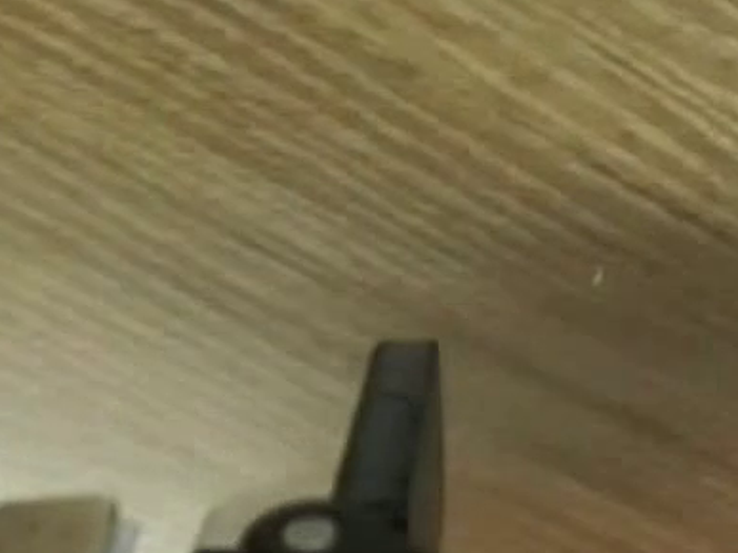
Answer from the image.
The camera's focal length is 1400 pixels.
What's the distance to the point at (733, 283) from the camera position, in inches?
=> Approx. 9.0 in
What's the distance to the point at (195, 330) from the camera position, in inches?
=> Approx. 9.5 in
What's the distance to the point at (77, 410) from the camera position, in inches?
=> Approx. 9.9 in
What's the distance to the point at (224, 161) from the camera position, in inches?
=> Approx. 9.1 in
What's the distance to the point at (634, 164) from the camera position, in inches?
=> Approx. 8.8 in
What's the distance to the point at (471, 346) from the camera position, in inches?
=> Approx. 9.3 in
